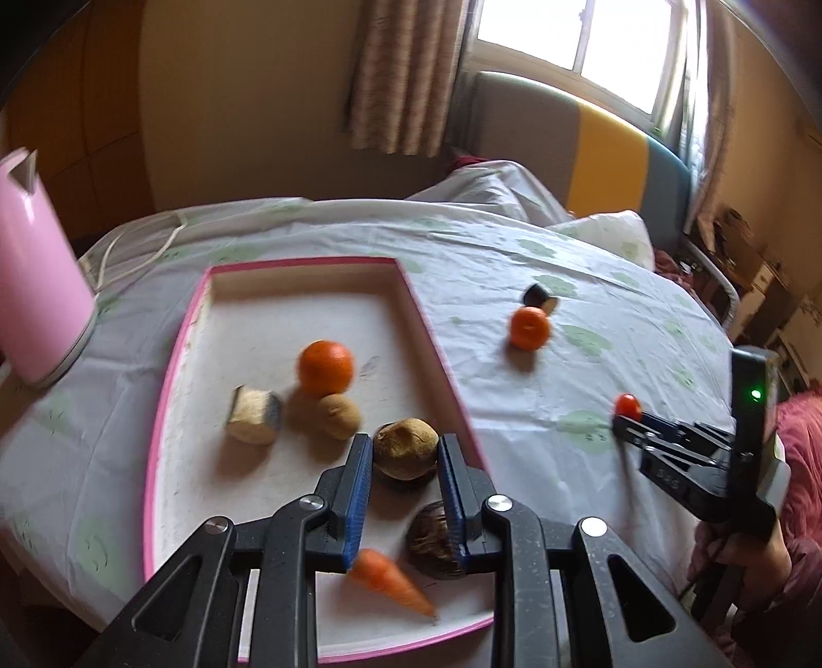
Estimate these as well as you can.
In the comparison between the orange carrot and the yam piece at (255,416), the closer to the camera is the orange carrot.
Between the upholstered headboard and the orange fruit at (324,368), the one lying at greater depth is the upholstered headboard.
